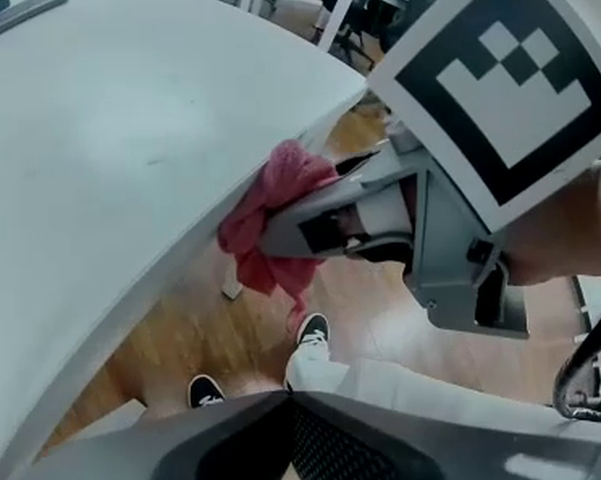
Q: Let me know the depth of pixel (357, 67).
A: Estimated at 178.0 centimetres.
Q: Now determine: the cloth at (249, 220) or pixel (193, 369), which is farther from the camera?
A: Pixel (193, 369) lies farther out.
Q: In this photo, does pixel (398, 341) lie less than 240 centimetres from the point the shot was taken from?
A: Yes
Q: How much is the distance from pixel (385, 301) to the cloth at (249, 220)?
A: The distance is about 100.8 centimetres.
